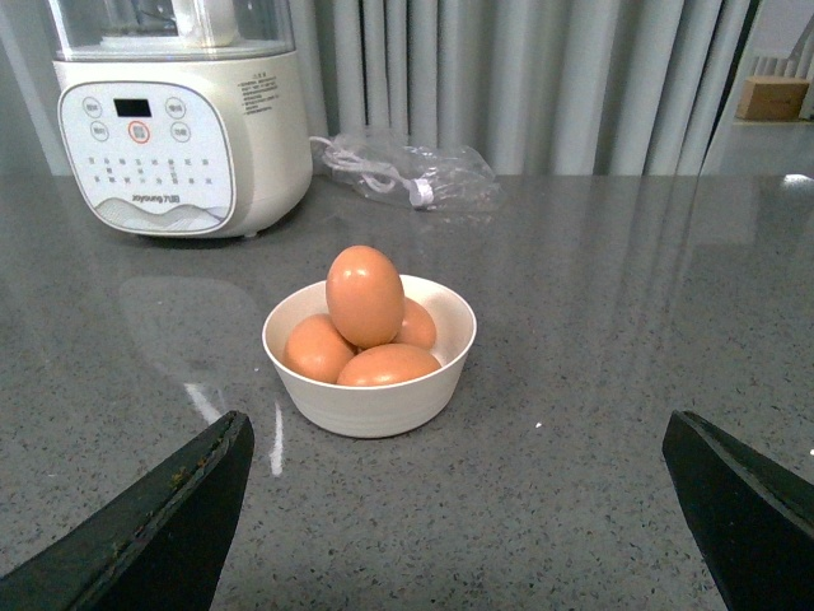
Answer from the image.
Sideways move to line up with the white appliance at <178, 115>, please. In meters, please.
left 0.197 m

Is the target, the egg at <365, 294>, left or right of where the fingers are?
left

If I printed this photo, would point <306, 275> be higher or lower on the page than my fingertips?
higher

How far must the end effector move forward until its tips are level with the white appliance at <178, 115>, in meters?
approximately 0.359 m

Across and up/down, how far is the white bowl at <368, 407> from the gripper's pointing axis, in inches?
left 1.1 in; down 3.7 in

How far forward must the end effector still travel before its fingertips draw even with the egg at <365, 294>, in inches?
approximately 6.1 in

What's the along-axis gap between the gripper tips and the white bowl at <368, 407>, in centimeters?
approximately 11.3 cm

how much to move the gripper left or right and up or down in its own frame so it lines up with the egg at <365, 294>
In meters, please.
left 0.031 m; down 0.054 m

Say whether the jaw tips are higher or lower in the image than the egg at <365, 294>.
lower

